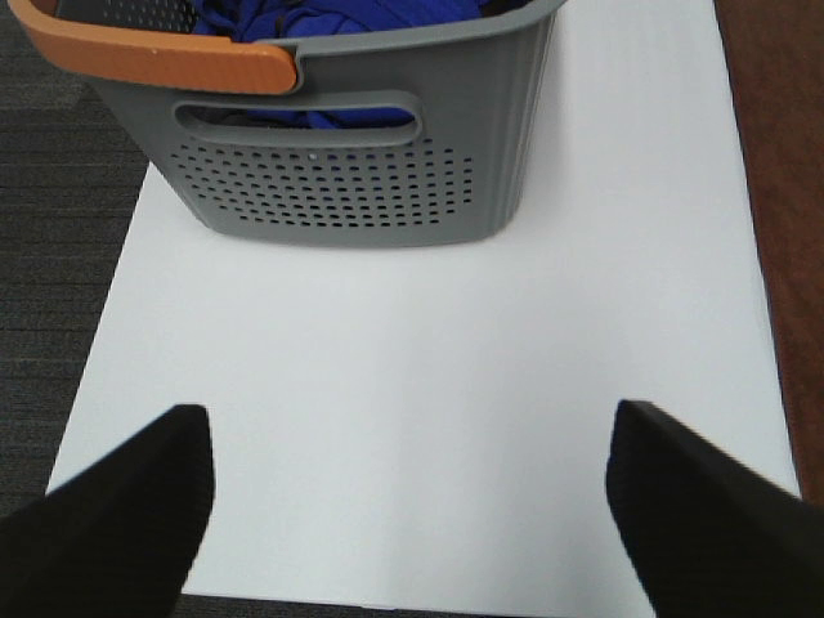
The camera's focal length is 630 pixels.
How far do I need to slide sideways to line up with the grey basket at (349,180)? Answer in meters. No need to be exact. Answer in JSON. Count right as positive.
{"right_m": -0.03}
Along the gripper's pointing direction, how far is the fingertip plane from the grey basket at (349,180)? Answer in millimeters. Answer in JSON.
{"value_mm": 248}
